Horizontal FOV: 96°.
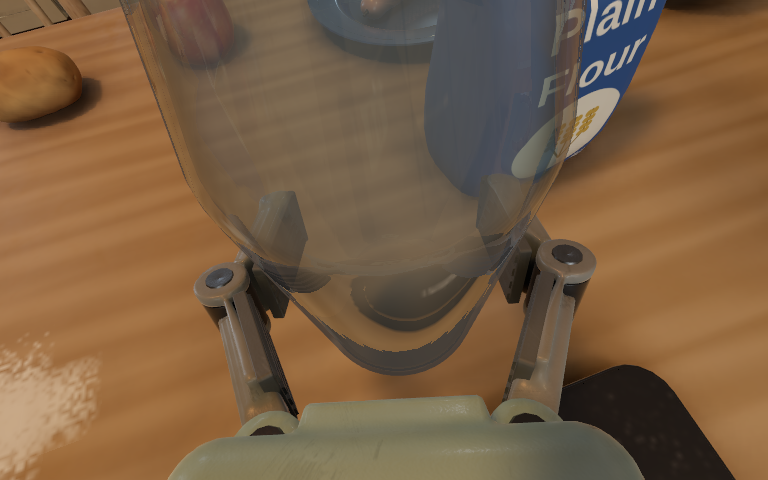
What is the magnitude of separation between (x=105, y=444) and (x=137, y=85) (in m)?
0.324

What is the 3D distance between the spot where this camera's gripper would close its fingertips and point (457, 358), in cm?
11.1

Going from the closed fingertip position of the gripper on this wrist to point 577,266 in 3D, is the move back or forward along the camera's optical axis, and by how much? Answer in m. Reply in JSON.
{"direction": "back", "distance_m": 0.044}

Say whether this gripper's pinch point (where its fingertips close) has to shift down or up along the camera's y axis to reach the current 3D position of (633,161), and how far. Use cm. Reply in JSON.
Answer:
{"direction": "up", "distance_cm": 5.1}

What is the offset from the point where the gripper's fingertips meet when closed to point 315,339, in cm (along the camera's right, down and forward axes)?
(-4.5, 6.9, 8.1)

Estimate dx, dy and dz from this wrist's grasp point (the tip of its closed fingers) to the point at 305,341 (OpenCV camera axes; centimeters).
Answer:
(-5.1, 7.1, 8.1)

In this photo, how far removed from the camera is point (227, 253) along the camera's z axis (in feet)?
0.823

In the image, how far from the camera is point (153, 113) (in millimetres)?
329

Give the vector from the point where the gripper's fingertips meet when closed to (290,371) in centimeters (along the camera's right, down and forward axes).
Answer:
(-5.8, 8.6, 7.3)

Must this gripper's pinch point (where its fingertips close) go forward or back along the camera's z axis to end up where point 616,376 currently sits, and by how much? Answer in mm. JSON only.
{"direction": "forward", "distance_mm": 42}

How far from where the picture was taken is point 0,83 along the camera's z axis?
0.299 m

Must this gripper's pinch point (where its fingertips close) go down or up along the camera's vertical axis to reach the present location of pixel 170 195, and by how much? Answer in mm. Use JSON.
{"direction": "up", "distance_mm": 28}

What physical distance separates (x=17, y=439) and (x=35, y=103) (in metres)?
0.280

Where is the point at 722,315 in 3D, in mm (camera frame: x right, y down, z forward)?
(198, 44, 205)

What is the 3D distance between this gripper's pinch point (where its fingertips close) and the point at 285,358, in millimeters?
127

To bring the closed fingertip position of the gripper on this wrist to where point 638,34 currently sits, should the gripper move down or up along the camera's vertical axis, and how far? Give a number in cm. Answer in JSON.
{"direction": "up", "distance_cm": 9.9}

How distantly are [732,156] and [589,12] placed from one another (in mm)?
195

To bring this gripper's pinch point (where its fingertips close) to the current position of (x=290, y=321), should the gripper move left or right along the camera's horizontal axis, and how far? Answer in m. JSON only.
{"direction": "left", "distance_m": 0.062}

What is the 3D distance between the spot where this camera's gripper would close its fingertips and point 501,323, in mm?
118

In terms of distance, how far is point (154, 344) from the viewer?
0.224 metres
